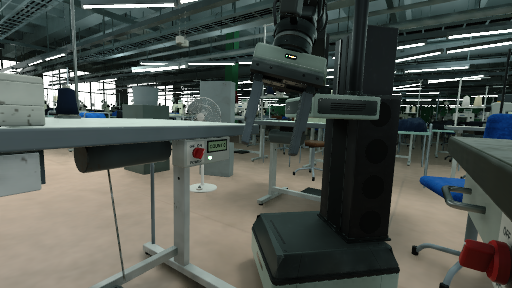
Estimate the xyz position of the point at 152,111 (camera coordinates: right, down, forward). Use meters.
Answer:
(-1.374, -0.432, 3.207)

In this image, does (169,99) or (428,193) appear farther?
(169,99)

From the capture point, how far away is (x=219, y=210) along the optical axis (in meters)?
2.080

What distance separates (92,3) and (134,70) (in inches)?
104.45

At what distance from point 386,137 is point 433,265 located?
91.5 centimetres

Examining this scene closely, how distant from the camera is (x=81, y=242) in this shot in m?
1.500

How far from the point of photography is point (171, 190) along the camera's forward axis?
8.469ft

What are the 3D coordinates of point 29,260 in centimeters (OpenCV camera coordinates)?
(-122.3, 62.9, 130.4)

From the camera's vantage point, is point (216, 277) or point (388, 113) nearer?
point (388, 113)

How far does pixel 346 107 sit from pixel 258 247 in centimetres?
76.9

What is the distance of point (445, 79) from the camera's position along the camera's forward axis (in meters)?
7.196

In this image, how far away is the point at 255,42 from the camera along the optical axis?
397.16 inches

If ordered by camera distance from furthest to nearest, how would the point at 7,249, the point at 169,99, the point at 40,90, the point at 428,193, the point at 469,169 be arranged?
the point at 169,99 > the point at 428,193 > the point at 7,249 > the point at 40,90 > the point at 469,169

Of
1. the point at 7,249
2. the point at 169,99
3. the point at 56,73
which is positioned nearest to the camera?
the point at 7,249

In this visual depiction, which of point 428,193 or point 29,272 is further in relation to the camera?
point 428,193

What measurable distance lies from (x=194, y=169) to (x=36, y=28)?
10165mm

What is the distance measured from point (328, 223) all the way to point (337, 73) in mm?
763

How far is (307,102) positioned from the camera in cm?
36.4

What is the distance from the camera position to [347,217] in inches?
42.56

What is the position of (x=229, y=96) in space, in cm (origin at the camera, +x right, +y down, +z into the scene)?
(-33.9, -60.8, 309.1)

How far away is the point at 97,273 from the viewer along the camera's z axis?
3.995 feet

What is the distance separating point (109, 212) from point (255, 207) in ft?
3.954

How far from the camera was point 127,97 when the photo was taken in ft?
56.780
